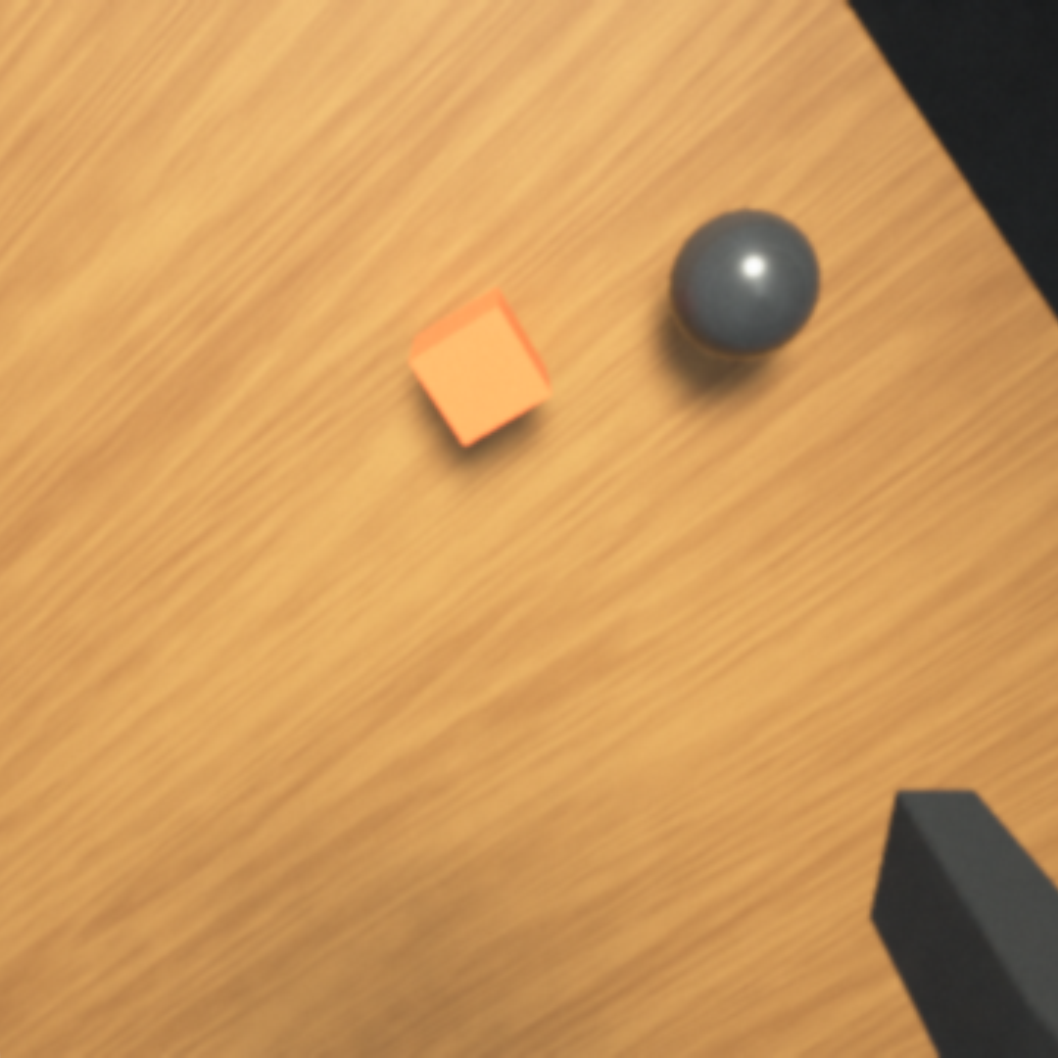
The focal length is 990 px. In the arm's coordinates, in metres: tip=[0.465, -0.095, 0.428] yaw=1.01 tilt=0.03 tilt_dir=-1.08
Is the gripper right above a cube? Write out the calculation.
Cube: pixel (480, 365)
Going straight down, the gripper lands at: (458, 282)
Offset right in the image ≈ 0.010 m
Offset up in the image ≈ -0.025 m
Image right, in the arm's axes = (cos(yaw), sin(yaw)) = (cos(1.01), sin(1.01)) = (0.532, 0.847)
Image up, in the arm's axes = (-sin(yaw), cos(yaw)) = (-0.847, 0.532)
Move = offset right × image right + offset up × image up = 0.010 × (0.532, 0.847) + (-0.025) × (-0.847, 0.532) = (0.026, -0.005) m
New position = tip + move = (0.465, -0.095) + (0.026, -0.005) = (0.491, -0.100) m
Distance to move = √(0.026² + (-0.005)²) = 0.026 m
Lined up (within 0.02 m)? 0.026 ≥ 0.02, so no
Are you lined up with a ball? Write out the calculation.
Ball: pixel (745, 283)
Going straight down, the gripper lands at: (458, 282)
Offset right in the image ≈ 0.104 m
Offset up in the image ≈ 0.011 m
Image right, in the arm's axes = (cos(yaw), sin(yaw)) = (cos(1.01), sin(1.01)) = (0.532, 0.847)
Image up, in the arm's axes = (-sin(yaw), cos(yaw)) = (-0.847, 0.532)
Move = offset right × image right + offset up × image up = 0.104 × (0.532, 0.847) + 0.011 × (-0.847, 0.532) = (0.046, 0.094) m
New position = tip + move = (0.465, -0.095) + (0.046, 0.094) = (0.511, -0.001) m
Distance to move = √(0.046² + 0.094²) = 0.105 m
Lined up (within 0.02 m)? 0.105 ≥ 0.02, so no
